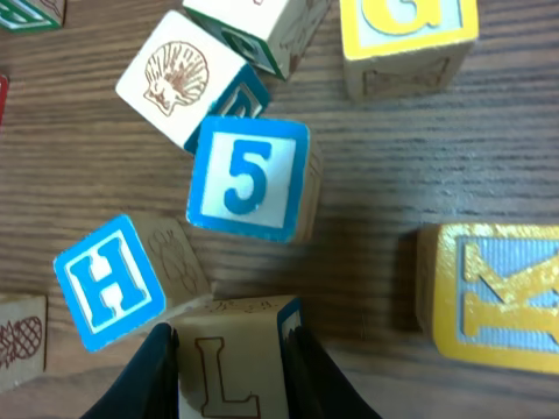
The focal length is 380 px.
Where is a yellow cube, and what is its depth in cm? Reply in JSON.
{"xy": [511, 278], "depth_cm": 7.8}
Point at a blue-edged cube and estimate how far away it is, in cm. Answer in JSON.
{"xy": [257, 158], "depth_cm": 9.5}
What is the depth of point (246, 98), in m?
0.112
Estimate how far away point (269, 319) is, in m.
0.086
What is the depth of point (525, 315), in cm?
7.7
